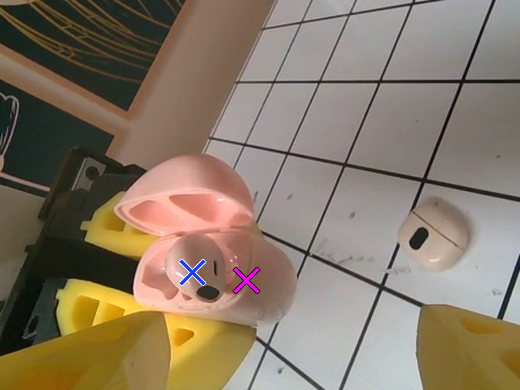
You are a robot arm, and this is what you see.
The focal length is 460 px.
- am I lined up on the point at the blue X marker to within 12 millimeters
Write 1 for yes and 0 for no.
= 0
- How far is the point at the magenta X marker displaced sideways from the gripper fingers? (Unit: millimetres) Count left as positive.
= +11
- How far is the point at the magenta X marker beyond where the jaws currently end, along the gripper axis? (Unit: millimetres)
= 23
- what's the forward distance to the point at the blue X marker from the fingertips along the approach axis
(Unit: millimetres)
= 19
